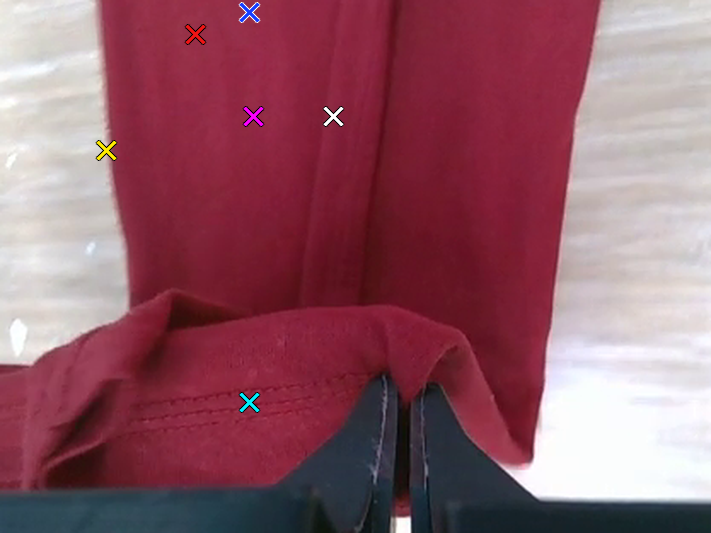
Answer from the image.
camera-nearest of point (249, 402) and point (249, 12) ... point (249, 402)
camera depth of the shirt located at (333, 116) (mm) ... 271
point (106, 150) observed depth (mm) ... 322
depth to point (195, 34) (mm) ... 291
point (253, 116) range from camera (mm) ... 286
